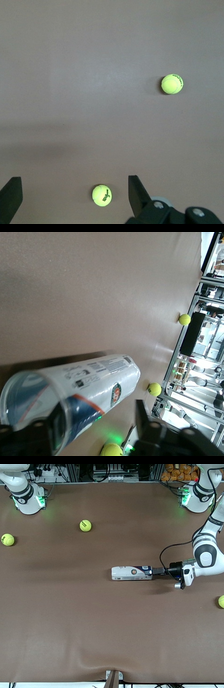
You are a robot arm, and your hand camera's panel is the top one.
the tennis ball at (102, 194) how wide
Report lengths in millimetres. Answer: 67 mm
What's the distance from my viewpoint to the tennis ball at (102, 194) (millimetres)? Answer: 609 mm
